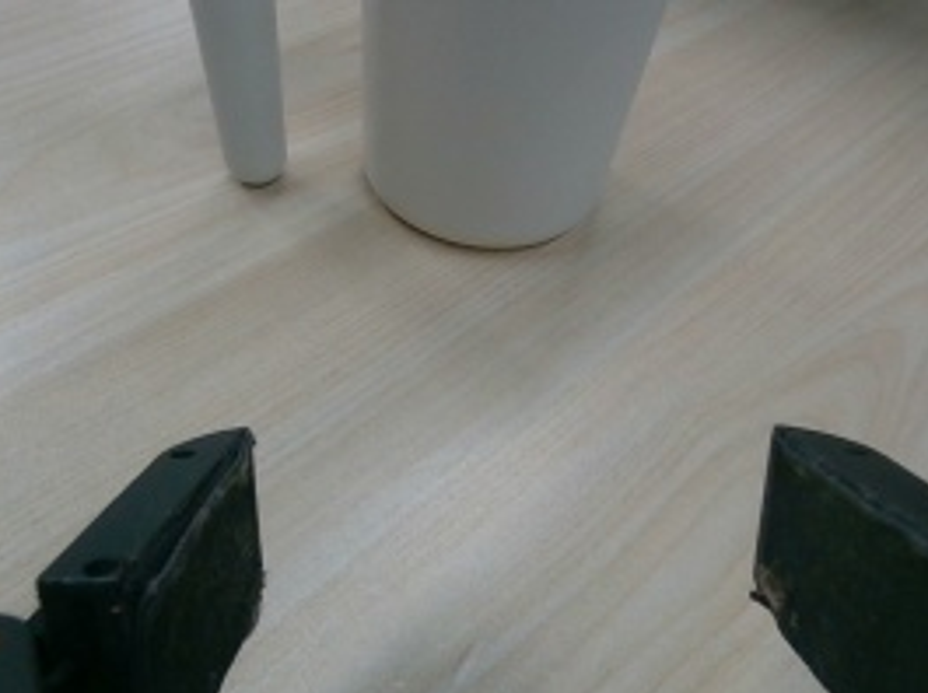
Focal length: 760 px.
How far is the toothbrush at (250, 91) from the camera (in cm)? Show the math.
True size: about 1.7 cm
Edges: (212, 95), (282, 89)
Size in the image = sqrt((282 - 212)^2 + (95 - 89)^2) = 70 px
Depth = focal length * true size / size in the image = 760 * 1.7 / 70 = 18.5 cm
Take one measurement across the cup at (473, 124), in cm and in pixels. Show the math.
True size: about 6.7 cm
Edges: (365, 124), (625, 124)
Size in the image = 625 - 365 = 260 px
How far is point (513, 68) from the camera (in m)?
0.167
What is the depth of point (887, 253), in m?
0.229
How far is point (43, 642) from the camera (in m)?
0.066
